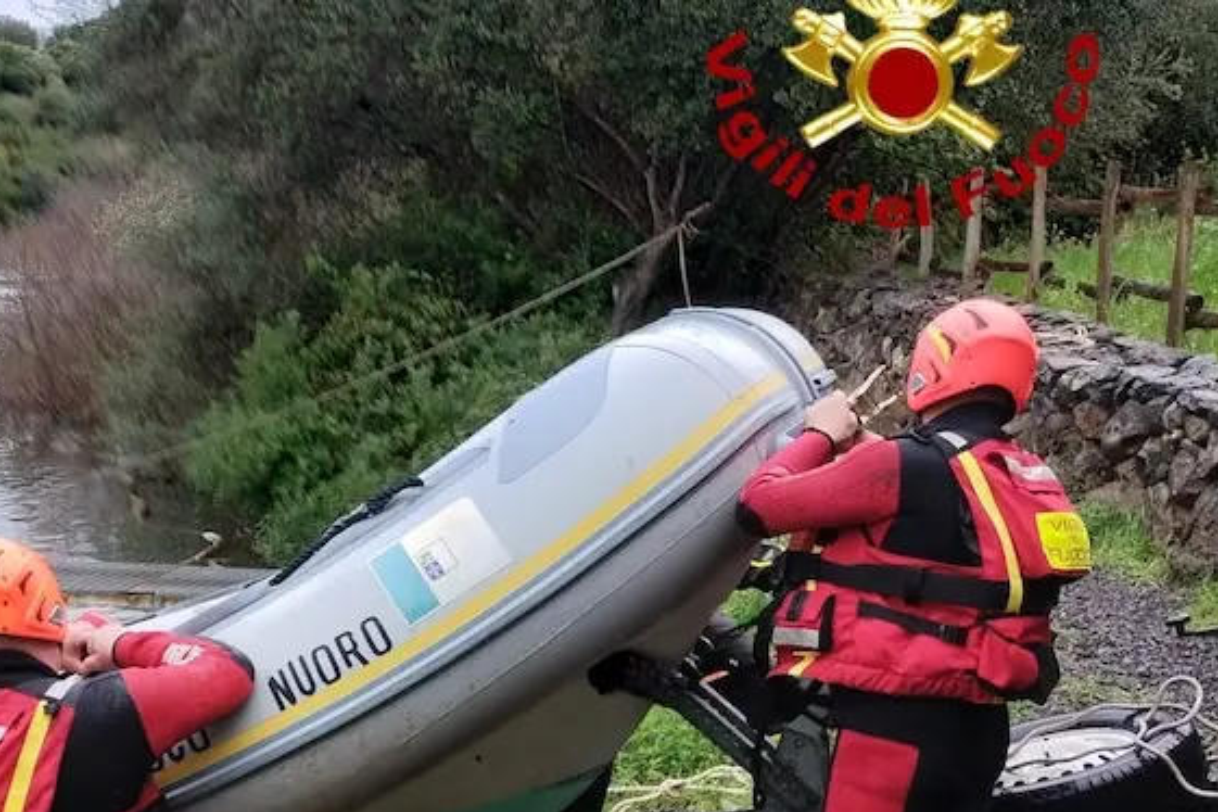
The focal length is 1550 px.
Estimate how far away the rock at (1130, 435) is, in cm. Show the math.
Opposite edges: (1101, 452), (1160, 406)
Actual span ≈ 34.3 cm
Span in pixels = √((1160 − 1101)² + (452 − 406)²) = 75 px
Distance from the camera = focal length × actual span / span in pixels = 1550 × 34.3 / 75 = 708.9 cm
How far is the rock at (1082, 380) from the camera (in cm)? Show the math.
Opposite edges: (1048, 384), (1116, 380)
Actual span ≈ 33.6 cm
Span in pixels = √((1116 − 1048)² + (384 − 380)²) = 68 px
Distance from the camera = focal length × actual span / span in pixels = 1550 × 33.6 / 68 = 765.9 cm
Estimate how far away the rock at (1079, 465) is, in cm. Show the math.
Opposite edges: (1060, 448), (1090, 493)
Actual span ≈ 26.2 cm
Span in pixels = √((1090 − 1060)² + (493 − 448)²) = 54 px
Distance from the camera = focal length × actual span / span in pixels = 1550 × 26.2 / 54 = 752.0 cm
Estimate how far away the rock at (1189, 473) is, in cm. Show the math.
Opposite edges: (1183, 450), (1183, 504)
Actual span ≈ 22.4 cm
Span in pixels = 504 − 450 = 54 px
Distance from the camera = focal length × actual span / span in pixels = 1550 × 22.4 / 54 = 643.0 cm
